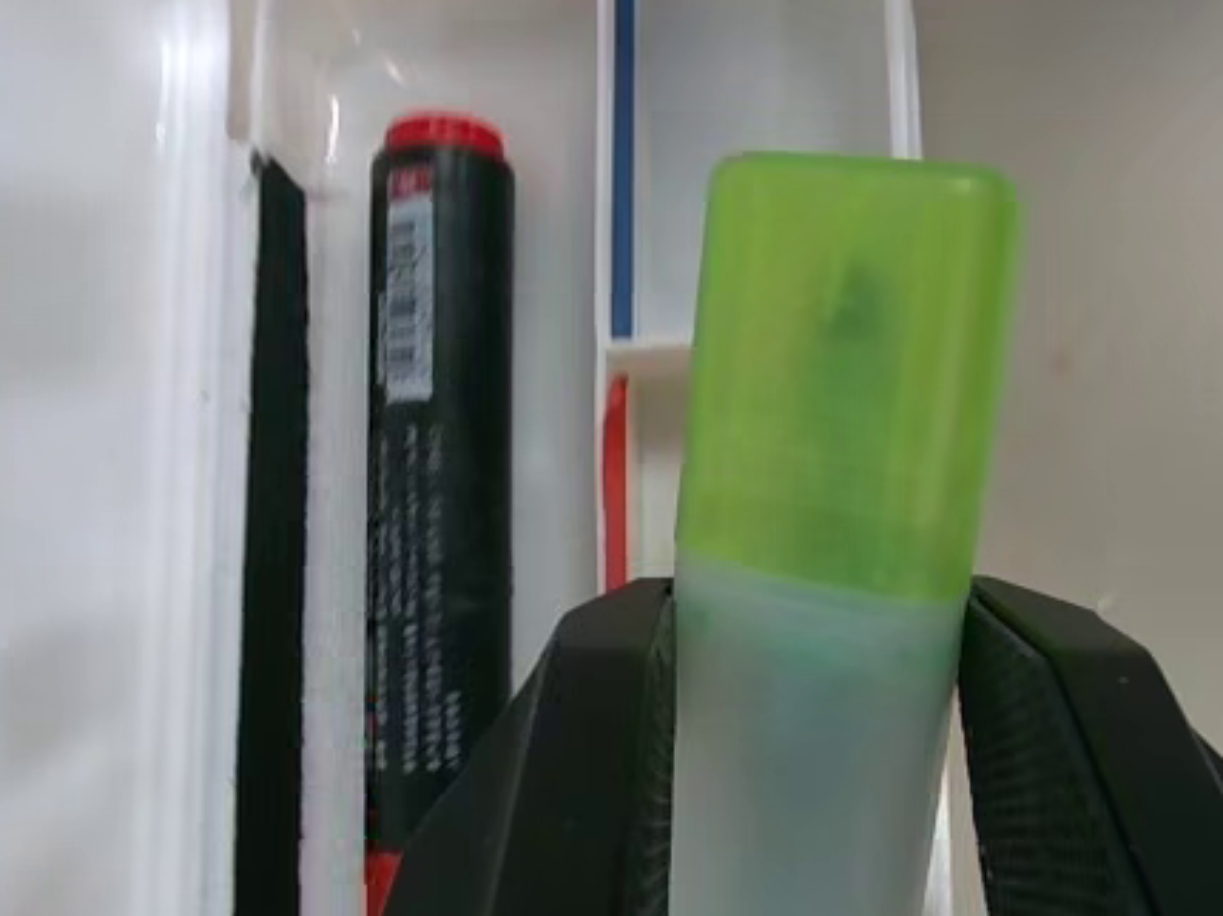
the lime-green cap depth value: 3.5 in
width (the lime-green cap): 1.0 in
